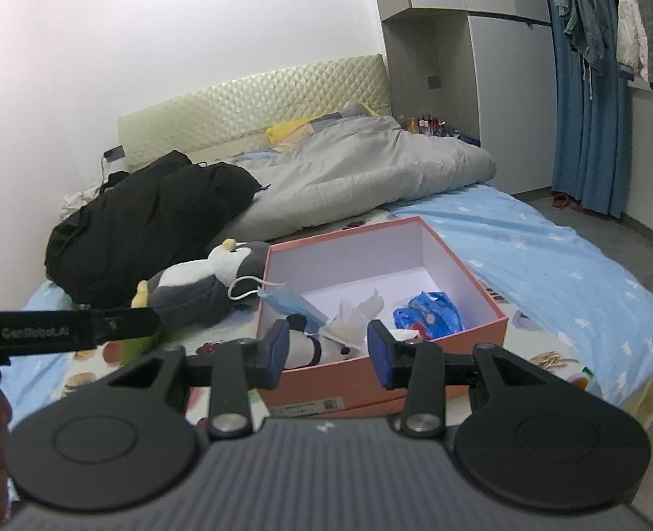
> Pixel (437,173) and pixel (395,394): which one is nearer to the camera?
Pixel (395,394) is in front.
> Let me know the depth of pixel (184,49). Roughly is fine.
Around 5 ft.
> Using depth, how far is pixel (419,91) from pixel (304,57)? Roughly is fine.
Straight line: 3 ft.
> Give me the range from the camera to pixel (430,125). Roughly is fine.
7 ft from the camera.
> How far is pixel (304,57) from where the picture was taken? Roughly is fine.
I'd say 6 ft.
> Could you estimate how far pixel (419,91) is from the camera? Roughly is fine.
Its depth is about 6 ft.
